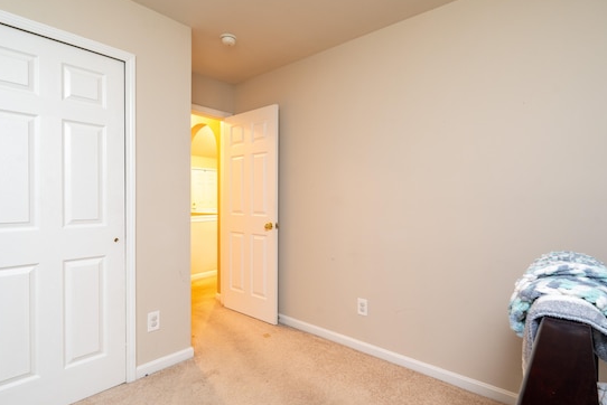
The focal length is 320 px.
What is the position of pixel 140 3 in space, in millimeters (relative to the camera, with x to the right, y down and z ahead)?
(-1049, -1274, 2038)

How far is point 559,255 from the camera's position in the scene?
1287 mm

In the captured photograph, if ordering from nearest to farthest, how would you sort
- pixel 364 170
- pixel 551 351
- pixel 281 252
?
pixel 551 351, pixel 364 170, pixel 281 252

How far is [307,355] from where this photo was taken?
7.94 feet

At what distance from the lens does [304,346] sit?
2568 mm

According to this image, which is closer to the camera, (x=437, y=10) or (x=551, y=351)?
(x=551, y=351)

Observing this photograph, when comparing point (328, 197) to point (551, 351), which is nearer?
point (551, 351)

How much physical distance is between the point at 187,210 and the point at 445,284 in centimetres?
184

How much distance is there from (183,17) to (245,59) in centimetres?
72

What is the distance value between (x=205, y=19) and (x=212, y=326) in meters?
2.50

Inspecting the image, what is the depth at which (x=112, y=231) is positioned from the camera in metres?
1.94

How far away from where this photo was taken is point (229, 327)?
9.48 ft

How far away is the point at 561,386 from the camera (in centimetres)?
52

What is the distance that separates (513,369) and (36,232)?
108 inches

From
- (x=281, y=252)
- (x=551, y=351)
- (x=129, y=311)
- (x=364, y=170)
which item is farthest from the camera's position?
(x=281, y=252)

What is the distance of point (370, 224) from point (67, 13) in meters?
2.30

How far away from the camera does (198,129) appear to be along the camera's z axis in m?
4.84

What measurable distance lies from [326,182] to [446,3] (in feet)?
4.80

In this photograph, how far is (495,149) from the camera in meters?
1.96

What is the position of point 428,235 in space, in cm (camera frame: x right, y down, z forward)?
(83, 22, 220)

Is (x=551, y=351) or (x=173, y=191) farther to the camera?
(x=173, y=191)

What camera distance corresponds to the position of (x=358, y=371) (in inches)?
86.9

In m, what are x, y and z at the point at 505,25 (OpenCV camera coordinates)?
(1.16, -1.02, 1.92)
